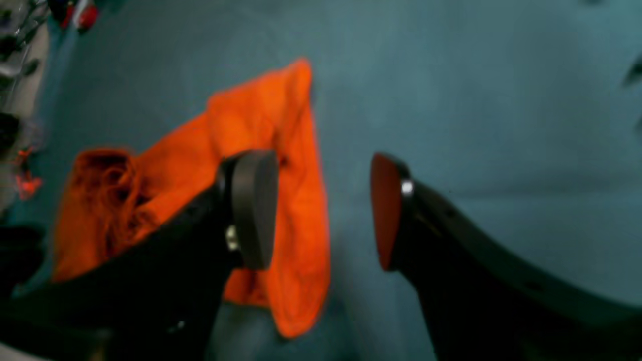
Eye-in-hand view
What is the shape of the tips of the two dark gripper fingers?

Blunt with rounded corners

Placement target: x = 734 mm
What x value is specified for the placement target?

The specified x value for the placement target is 734 mm.

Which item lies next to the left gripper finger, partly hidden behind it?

A crumpled piece of orange cloth lies next to the left gripper finger.

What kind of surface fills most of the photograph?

Most of the photograph shows a flat, blue-grey surface.

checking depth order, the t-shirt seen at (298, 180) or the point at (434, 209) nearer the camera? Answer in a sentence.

Comparing how far the t-shirt seen at (298, 180) and the point at (434, 209) are from the camera, the nearer is the point at (434, 209).

